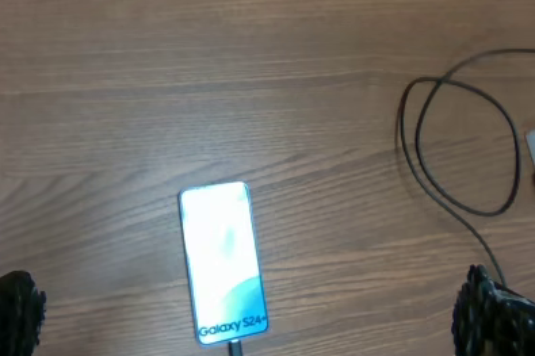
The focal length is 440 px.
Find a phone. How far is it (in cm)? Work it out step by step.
Position in the image: (228, 294)
Edge pixels: (213, 186), (233, 339)
Span in pixels = √((233 - 213)² + (339 - 186)²) = 154 px
Real span ≈ 15.9 cm
Depth = focal length · real span / span in pixels = 440 · 15.9 / 154 = 45.4 cm
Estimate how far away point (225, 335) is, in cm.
44.7
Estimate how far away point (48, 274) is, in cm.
42.0
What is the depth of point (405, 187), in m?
0.564
